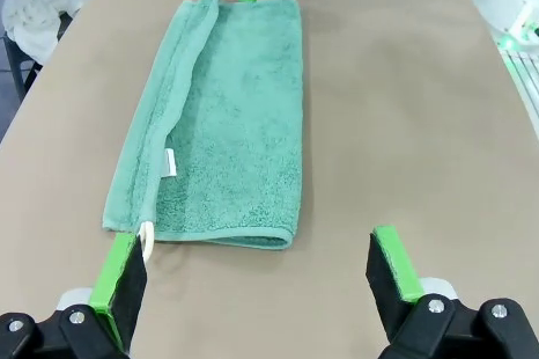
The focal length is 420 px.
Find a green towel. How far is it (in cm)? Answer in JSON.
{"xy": [222, 99], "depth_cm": 43.6}
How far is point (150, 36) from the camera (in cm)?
50.8
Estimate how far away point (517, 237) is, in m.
0.336
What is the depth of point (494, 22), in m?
0.773
